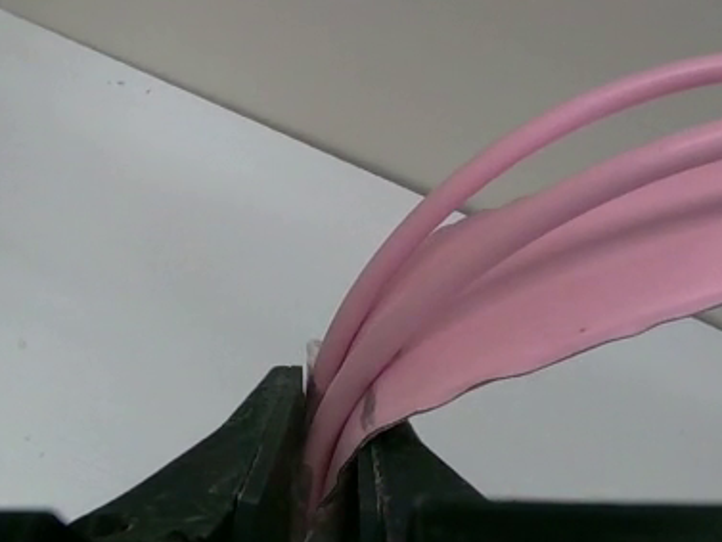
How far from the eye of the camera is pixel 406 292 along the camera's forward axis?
118 millimetres

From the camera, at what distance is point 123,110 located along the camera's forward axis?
65.9cm

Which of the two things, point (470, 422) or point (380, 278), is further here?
point (470, 422)

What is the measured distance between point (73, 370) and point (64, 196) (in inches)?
5.79

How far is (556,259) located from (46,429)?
19.00 inches

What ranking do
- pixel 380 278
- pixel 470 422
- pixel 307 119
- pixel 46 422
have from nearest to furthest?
pixel 380 278 → pixel 46 422 → pixel 470 422 → pixel 307 119

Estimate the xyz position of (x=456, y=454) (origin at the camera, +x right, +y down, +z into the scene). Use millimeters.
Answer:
(81, 156, 632)

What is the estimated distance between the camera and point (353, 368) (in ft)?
0.39

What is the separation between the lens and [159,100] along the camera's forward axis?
2.227 ft

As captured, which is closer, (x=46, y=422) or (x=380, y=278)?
(x=380, y=278)

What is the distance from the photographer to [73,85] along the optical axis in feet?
2.13

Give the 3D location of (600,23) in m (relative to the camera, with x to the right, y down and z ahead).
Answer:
(0.175, -0.181, 0.558)

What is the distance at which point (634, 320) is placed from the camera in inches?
4.08

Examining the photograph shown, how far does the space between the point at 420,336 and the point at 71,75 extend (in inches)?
24.50

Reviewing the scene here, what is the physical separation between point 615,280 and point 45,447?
1.597ft

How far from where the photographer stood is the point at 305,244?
67.0cm

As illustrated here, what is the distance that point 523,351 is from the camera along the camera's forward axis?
10.8 cm

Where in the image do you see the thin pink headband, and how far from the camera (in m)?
[667,225], 0.108 m
